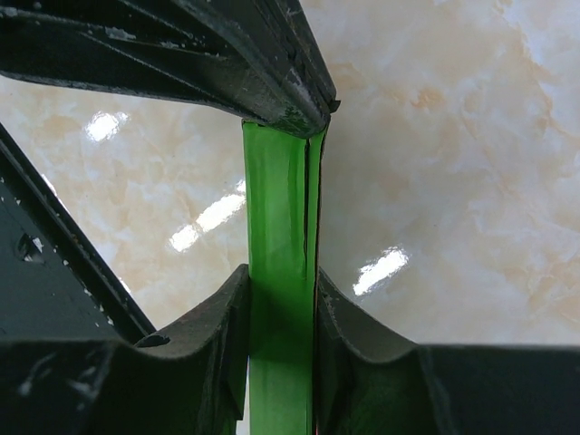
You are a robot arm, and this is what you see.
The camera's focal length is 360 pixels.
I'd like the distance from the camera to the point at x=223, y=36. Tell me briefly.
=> I'd say 0.060 m.
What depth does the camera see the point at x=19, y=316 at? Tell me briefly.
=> About 0.227 m from the camera.
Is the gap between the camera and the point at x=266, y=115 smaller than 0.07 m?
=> Nope
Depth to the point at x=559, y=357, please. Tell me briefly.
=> Roughly 0.033 m.
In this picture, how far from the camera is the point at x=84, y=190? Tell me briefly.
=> It's 0.216 m away.
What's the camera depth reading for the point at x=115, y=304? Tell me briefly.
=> It's roughly 0.225 m from the lens.
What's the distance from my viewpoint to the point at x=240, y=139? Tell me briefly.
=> 0.201 m or so.
